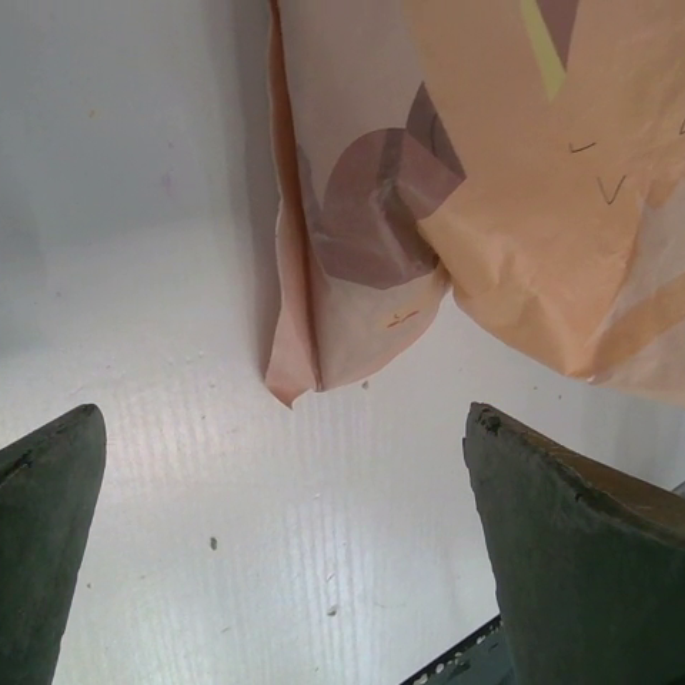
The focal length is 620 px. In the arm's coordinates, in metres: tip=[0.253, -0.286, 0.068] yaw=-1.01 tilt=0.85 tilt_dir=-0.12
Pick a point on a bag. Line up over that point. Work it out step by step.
Bag: at (600, 160)
Spot straight below the gripper: (174, 361)
Offset right in the picture ≈ 0.086 m
Offset up in the picture ≈ 0.062 m
Picture right, in the arm's axes = (cos(yaw), sin(yaw)) = (cos(-1.01), sin(-1.01)) = (0.532, -0.847)
Picture up, in the arm's axes = (-sin(yaw), cos(yaw)) = (0.847, 0.532)
Move = offset right × picture right + offset up × picture up = 0.086 × (0.532, -0.847) + 0.062 × (0.847, 0.532) = (0.098, -0.040) m
New position = tip + move = (0.253, -0.286) + (0.098, -0.040) = (0.351, -0.326) m
Length of the move = √(0.098² + (-0.040)²) = 0.106 m
Lined up before the move (within 0.02 m)? 0.106 ≥ 0.02, so no
